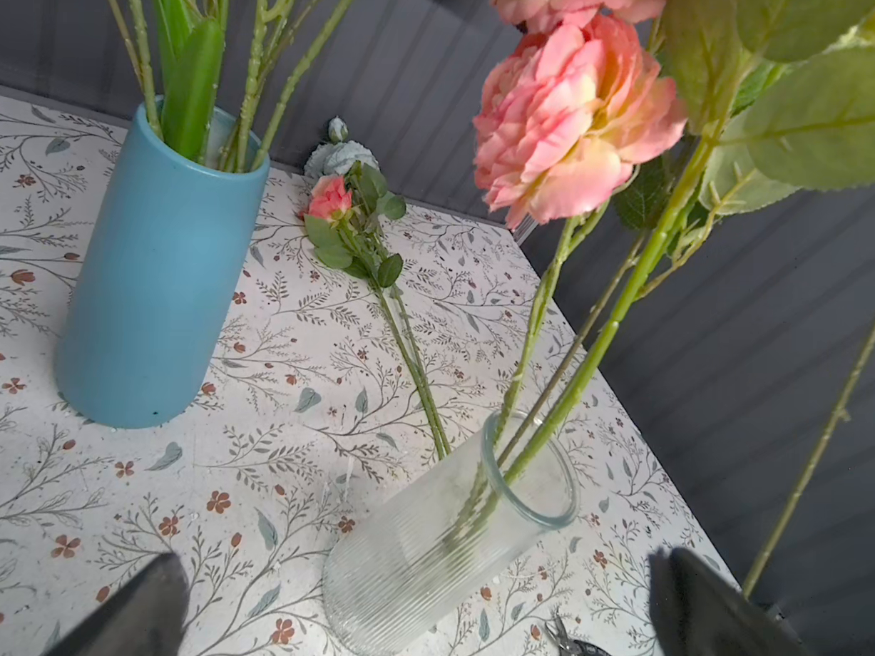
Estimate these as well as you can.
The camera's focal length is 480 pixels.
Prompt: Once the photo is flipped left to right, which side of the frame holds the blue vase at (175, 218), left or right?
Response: Right

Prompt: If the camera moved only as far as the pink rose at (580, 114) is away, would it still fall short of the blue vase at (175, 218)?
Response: Yes

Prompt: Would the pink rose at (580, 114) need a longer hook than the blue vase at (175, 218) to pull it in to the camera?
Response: No

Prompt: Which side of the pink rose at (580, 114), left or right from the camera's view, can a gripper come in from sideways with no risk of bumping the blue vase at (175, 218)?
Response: Right

